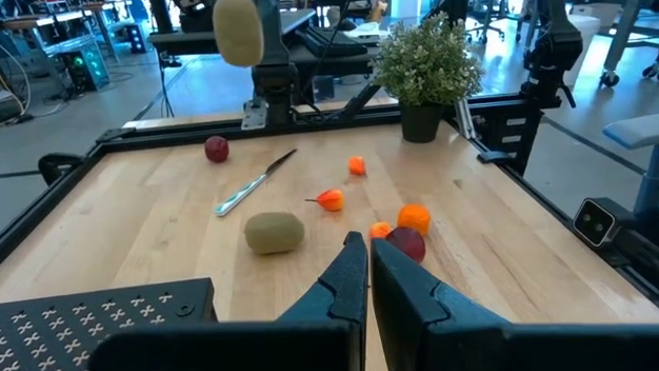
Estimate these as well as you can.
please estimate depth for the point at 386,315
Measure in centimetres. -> 8.5
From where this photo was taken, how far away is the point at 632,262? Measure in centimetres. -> 36.0
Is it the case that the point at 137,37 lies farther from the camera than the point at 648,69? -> yes
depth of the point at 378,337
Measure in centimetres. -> 30.9
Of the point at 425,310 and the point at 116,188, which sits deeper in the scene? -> point at 116,188
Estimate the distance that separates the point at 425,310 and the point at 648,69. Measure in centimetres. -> 477.6
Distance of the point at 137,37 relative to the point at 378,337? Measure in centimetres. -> 625.7
